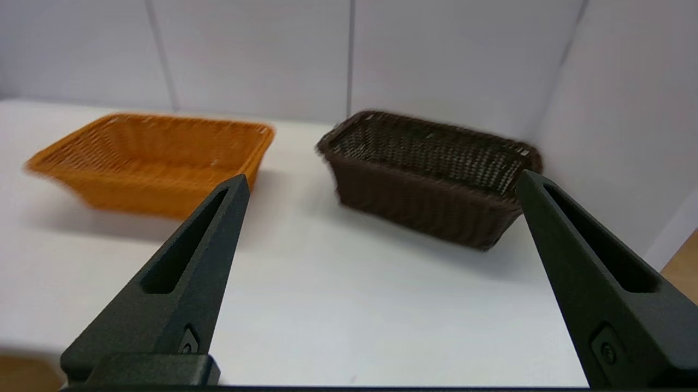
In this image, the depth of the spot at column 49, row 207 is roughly 51.7 cm.
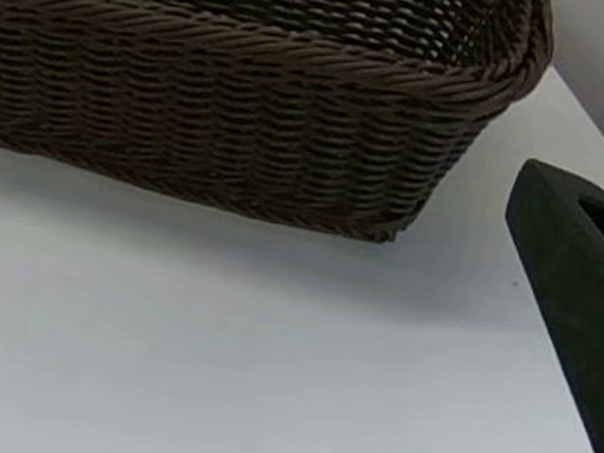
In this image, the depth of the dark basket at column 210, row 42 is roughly 35.2 cm.
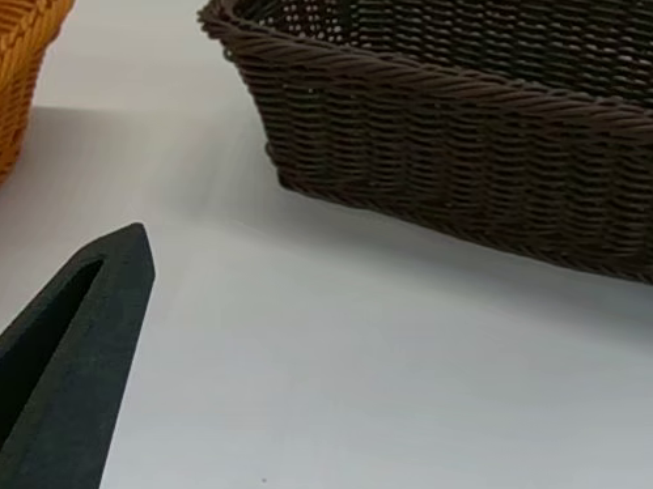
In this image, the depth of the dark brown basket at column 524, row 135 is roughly 36.0 cm.
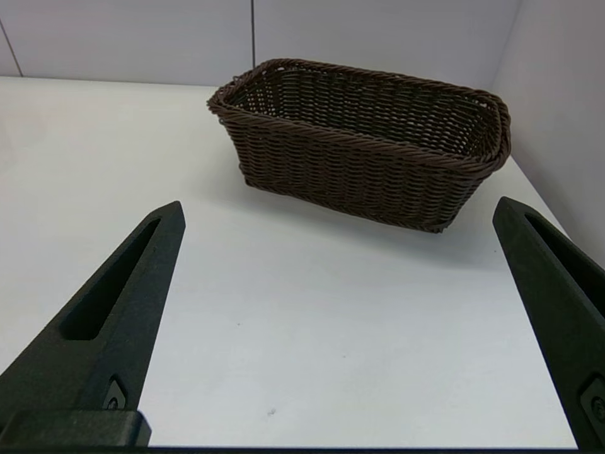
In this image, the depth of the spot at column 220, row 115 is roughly 39.2 cm.
